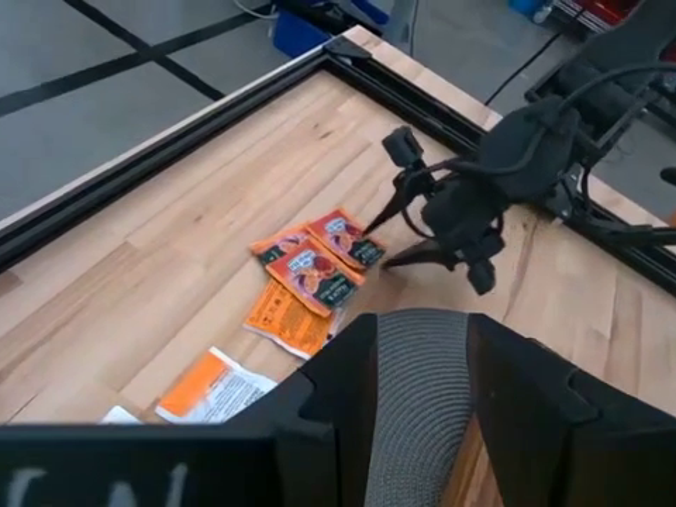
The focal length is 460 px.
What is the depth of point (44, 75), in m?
1.580
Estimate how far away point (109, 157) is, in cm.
147.8
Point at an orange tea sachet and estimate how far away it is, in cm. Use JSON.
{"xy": [337, 230], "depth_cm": 49.5}
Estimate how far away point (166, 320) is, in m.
0.372
